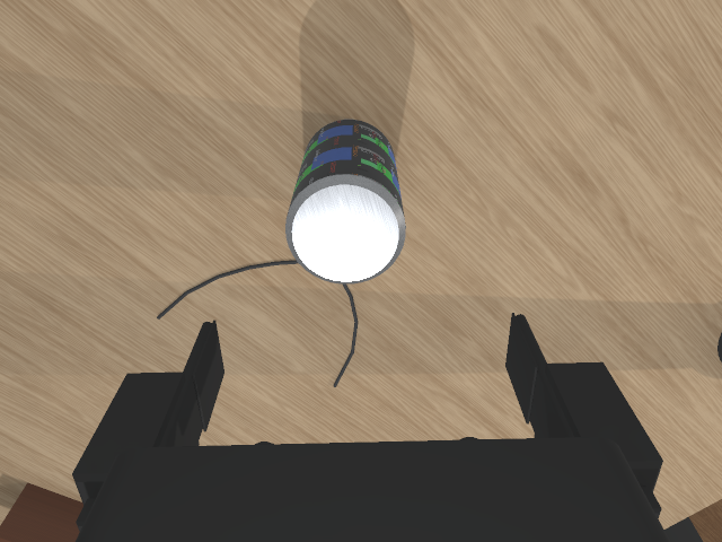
(1) Looking at this photo, is the block at <41, 517> or the can at <346, 204> farther from where the picture was taken?
Solution: The block.
(2) Looking at this photo, is the point at <387, 365> or the point at <7, 103> farther from where the picture was taken?
Solution: The point at <387, 365>.
(3) Looking at this photo, is the point at <87, 324> or the point at <528, 139> farther from where the picture was taken?
Solution: The point at <87, 324>.
(4) Looking at this photo, is the point at <702, 63> or the point at <104, 305> farther from where the picture was taken?
Solution: The point at <104, 305>.
(5) How far does the point at <9, 259> lie from the point of view of this shot?
Solution: 454mm.
